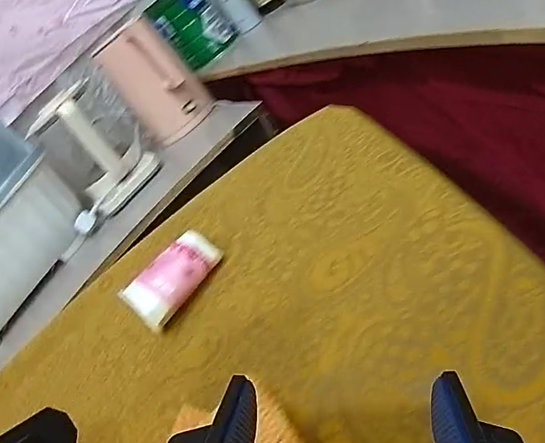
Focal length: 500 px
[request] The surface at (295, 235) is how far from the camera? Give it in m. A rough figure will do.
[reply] About 0.41 m.
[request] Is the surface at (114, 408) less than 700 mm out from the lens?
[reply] Yes.
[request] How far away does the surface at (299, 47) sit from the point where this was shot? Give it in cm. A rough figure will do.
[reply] About 73 cm.
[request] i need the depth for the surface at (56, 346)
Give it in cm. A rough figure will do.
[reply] About 56 cm.
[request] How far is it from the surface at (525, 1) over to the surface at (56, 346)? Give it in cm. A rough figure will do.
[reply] About 65 cm.
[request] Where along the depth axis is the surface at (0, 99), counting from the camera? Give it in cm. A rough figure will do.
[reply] About 91 cm.
